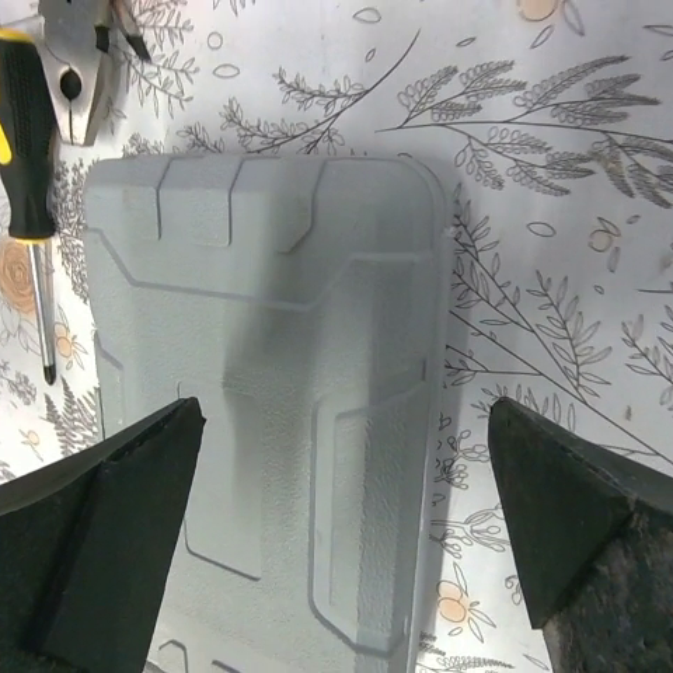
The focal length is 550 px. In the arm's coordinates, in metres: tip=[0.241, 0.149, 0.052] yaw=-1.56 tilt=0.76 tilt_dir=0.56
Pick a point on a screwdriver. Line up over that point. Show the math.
Screwdriver: at (14, 98)
Spot straight below the gripper: (343, 411)
Gap right in the picture ~ -0.156 m
Gap up in the picture ~ 0.097 m
Picture right, in the arm's axes = (cos(yaw), sin(yaw)) = (cos(-1.56), sin(-1.56)) = (0.011, -1.000)
Picture up, in the arm's axes = (-sin(yaw), cos(yaw)) = (1.000, 0.011)
Move = gap right * picture right + gap up * picture up = -0.156 * (0.011, -1.000) + 0.097 * (1.000, 0.011) = (0.095, 0.157) m
New position = tip + move = (0.241, 0.149) + (0.095, 0.157) = (0.336, 0.306) m
Length of the move = sqrt(0.095**2 + 0.157**2) = 0.184 m
Lined up before the move (within 0.02 m)? 0.184 >= 0.02, so no
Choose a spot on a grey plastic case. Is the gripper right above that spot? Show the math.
Grey plastic case: at (271, 290)
Spot straight below the gripper: (343, 411)
Gap right in the picture ~ -0.022 m
Gap up in the picture ~ 0.032 m
Picture right, in the arm's axes = (cos(yaw), sin(yaw)) = (cos(-1.56), sin(-1.56)) = (0.011, -1.000)
Picture up, in the arm's axes = (-sin(yaw), cos(yaw)) = (1.000, 0.011)
Move = gap right * picture right + gap up * picture up = -0.022 * (0.011, -1.000) + 0.032 * (1.000, 0.011) = (0.032, 0.022) m
New position = tip + move = (0.241, 0.149) + (0.032, 0.022) = (0.273, 0.171) m
Length of the move = sqrt(0.032**2 + 0.022**2) = 0.039 m
Lined up (within 0.02 m)? 0.039 >= 0.02, so no
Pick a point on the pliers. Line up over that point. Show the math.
Pliers: at (75, 48)
Spot straight below the gripper: (343, 411)
Gap right in the picture ~ -0.122 m
Gap up in the picture ~ 0.110 m
Picture right, in the arm's axes = (cos(yaw), sin(yaw)) = (cos(-1.56), sin(-1.56)) = (0.011, -1.000)
Picture up, in the arm's axes = (-sin(yaw), cos(yaw)) = (1.000, 0.011)
Move = gap right * picture right + gap up * picture up = -0.122 * (0.011, -1.000) + 0.110 * (1.000, 0.011) = (0.109, 0.123) m
New position = tip + move = (0.241, 0.149) + (0.109, 0.123) = (0.350, 0.272) m
Length of the move = sqrt(0.109**2 + 0.123**2) = 0.164 m
Lined up before the move (within 0.02 m)? 0.164 >= 0.02, so no
